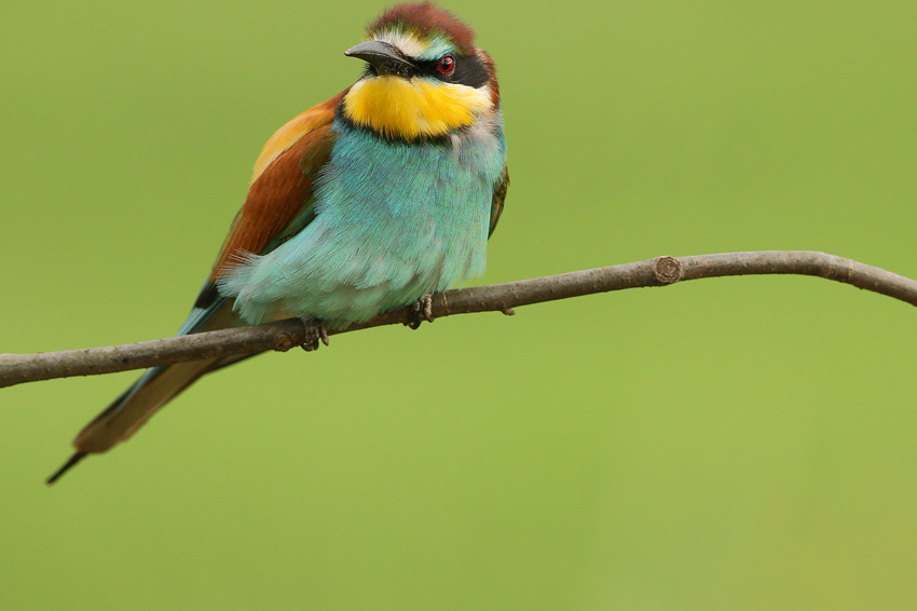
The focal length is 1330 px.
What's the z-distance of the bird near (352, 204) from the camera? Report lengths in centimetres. 45.8 cm
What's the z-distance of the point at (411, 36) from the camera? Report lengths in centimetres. 44.8 cm
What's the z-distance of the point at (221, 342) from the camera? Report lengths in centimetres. 40.9 cm
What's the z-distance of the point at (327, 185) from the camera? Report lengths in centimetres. 46.3 cm
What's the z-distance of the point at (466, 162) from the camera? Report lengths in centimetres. 46.3 cm
